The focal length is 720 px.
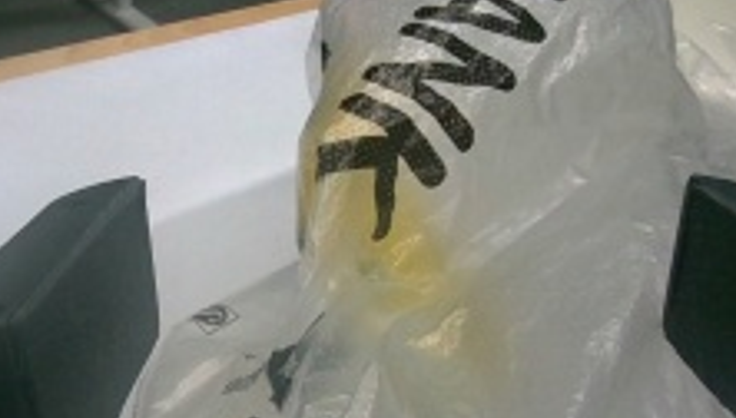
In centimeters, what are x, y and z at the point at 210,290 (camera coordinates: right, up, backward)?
(-6.3, -3.3, -28.6)

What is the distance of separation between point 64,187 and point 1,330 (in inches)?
10.64

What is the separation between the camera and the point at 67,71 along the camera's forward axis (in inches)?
15.72

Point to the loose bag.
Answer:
(492,177)

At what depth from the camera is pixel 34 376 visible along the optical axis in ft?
0.236

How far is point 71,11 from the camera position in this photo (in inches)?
74.81

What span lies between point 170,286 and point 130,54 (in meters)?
0.198

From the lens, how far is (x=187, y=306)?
10.86 inches

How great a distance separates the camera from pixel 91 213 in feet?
0.299

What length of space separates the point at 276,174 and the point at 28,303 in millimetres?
290

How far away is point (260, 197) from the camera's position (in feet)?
1.118

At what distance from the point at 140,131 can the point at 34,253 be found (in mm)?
298

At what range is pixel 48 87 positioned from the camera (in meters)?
0.380

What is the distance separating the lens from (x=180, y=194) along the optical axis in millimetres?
332

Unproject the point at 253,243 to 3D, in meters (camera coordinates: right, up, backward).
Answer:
(-0.050, -0.015, -0.314)

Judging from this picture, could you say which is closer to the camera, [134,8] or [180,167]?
[180,167]
